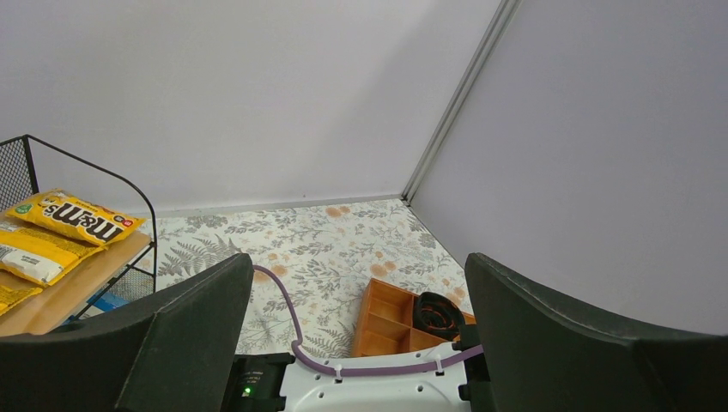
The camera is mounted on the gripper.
Query: How far must the jaws travel forward to reach the level of the bag at x=51, y=209? A rough figure will do. Tell me briefly.
Result: 18 centimeters in the pointing direction.
Query: is the gripper right of the bag at x=51, y=209
Result: yes
